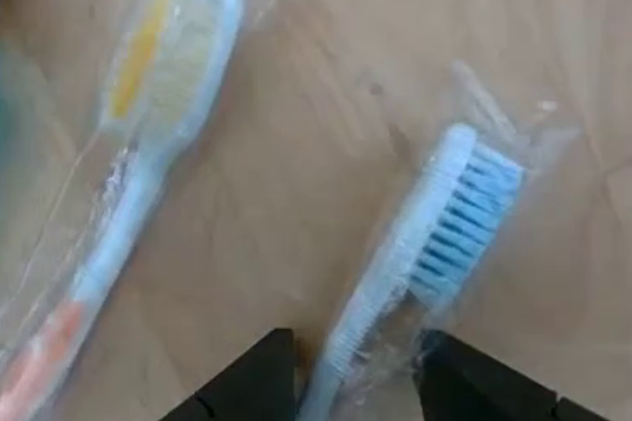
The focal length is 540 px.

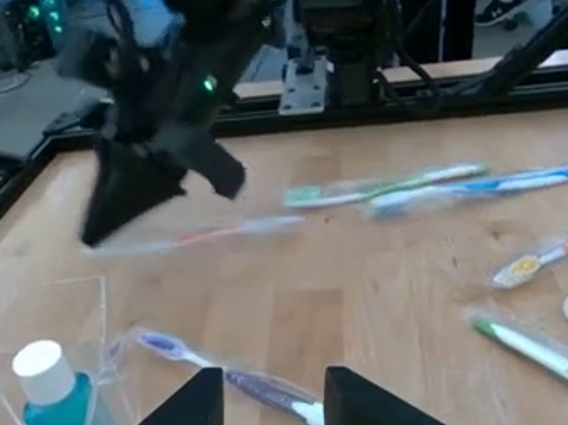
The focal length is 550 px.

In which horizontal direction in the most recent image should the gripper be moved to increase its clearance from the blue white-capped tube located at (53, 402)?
right
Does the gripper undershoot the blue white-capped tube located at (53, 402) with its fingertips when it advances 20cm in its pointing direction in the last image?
No
